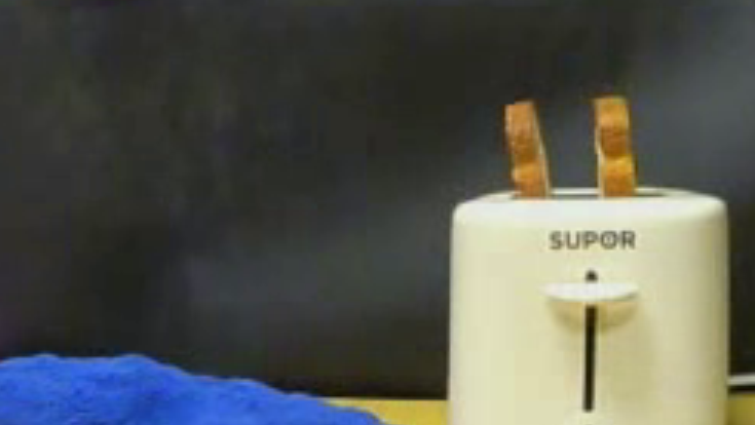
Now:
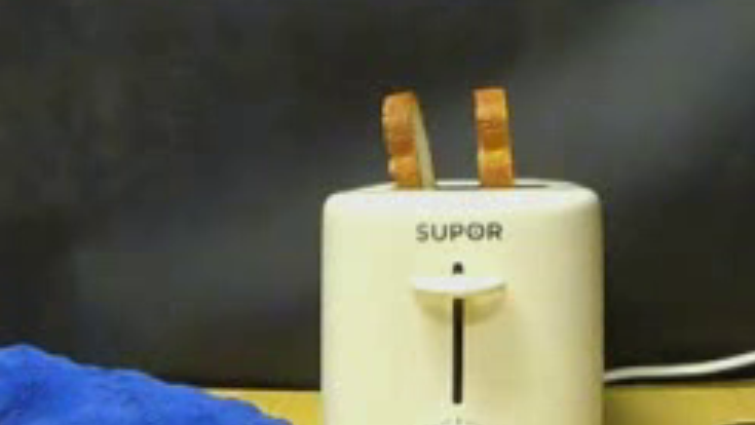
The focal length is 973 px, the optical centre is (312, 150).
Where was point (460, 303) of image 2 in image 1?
[592, 311]
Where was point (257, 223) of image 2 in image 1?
[371, 232]
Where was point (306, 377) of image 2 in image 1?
[431, 385]
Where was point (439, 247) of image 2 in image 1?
[571, 256]
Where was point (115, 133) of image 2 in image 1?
[227, 143]
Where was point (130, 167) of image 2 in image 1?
[242, 177]
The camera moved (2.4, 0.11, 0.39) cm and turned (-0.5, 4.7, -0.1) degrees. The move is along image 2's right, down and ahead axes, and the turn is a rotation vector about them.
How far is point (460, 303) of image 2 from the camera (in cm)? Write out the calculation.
In image 1: (592, 311)
Lens distortion: too large to triangulate
Depth by eye ≈ 40.5 cm
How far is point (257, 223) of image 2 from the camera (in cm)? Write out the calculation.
In image 1: (371, 232)
Lens distortion: too large to triangulate
Depth by eye ≈ 73.3 cm
